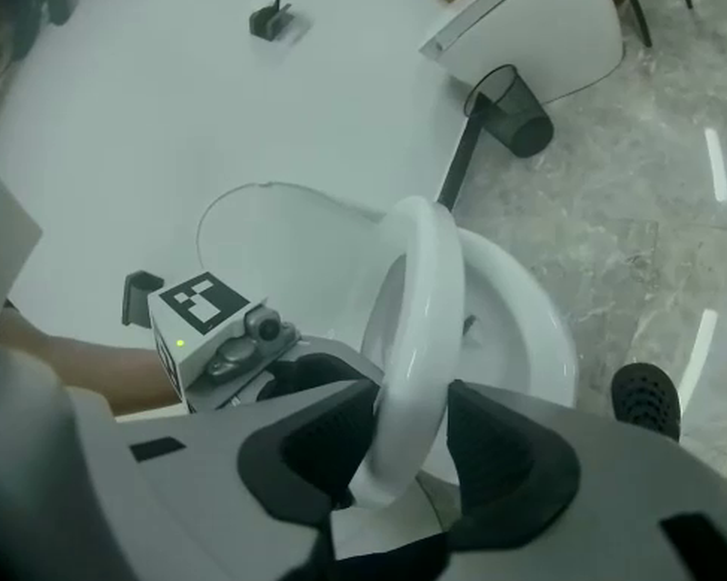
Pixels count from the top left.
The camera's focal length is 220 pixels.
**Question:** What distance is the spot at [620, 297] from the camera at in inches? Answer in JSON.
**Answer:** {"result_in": 11.3}

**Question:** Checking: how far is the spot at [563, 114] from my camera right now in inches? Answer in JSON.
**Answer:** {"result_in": 17.4}

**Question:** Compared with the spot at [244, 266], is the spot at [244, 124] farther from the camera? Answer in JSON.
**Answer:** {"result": true}

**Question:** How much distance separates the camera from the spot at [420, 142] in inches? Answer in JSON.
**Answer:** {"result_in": 32.0}

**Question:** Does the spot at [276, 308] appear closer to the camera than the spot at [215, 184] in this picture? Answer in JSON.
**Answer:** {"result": true}

